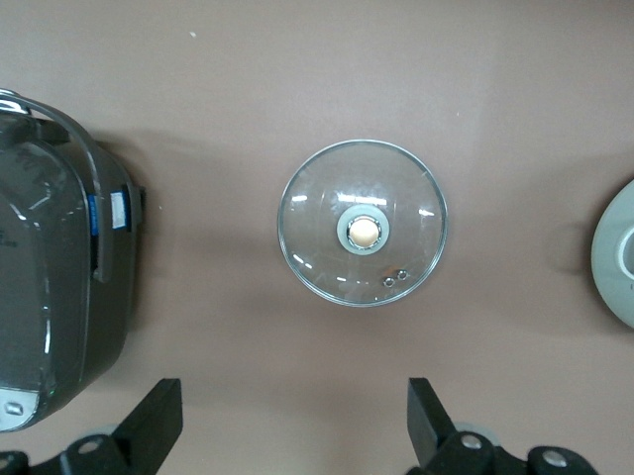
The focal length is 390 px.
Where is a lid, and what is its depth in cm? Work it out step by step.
Position in the image: (327, 261)
Edges: (303, 283), (422, 163)
Size in pixels = √((422 − 303)² + (283 − 163)²) = 169 px
Physical size ≈ 24.1 cm
Distance from the camera = focal length × physical size ÷ size in pixels = 390 × 24.1 ÷ 169 = 55.6 cm
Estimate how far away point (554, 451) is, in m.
0.098
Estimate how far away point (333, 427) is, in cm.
61.1
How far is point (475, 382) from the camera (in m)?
0.580
